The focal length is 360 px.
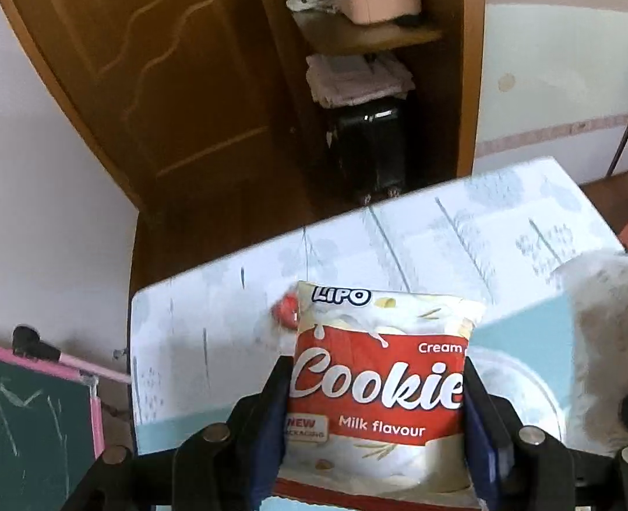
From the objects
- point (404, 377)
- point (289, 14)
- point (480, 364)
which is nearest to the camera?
point (404, 377)

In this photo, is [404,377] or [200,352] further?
[200,352]

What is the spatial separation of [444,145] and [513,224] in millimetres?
618

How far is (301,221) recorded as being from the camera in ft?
4.470

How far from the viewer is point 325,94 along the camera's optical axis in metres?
0.988

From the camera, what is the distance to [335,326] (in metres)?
0.108

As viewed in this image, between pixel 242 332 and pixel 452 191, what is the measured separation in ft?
1.049

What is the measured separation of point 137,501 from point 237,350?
344 mm

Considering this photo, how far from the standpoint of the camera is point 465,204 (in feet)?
1.396

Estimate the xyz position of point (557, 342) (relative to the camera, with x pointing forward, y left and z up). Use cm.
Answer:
(30.3, -25.1, -8.9)

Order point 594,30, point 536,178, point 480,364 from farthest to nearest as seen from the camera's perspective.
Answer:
point 594,30
point 536,178
point 480,364

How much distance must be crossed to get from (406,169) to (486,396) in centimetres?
119.5

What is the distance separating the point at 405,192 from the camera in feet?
4.207

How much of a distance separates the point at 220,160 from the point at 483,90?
43.62 inches

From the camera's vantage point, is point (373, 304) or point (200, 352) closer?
point (373, 304)

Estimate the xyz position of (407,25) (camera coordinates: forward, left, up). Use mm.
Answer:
(691, -195, 541)

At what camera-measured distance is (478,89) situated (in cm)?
71.1

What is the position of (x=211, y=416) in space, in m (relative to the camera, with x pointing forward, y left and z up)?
(0.360, 0.120, -0.175)

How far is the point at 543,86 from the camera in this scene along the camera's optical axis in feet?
2.417

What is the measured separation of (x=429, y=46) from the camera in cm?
75.6

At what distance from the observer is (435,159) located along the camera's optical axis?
3.405ft

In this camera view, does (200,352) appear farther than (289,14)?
No

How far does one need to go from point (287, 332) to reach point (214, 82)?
1.154 m
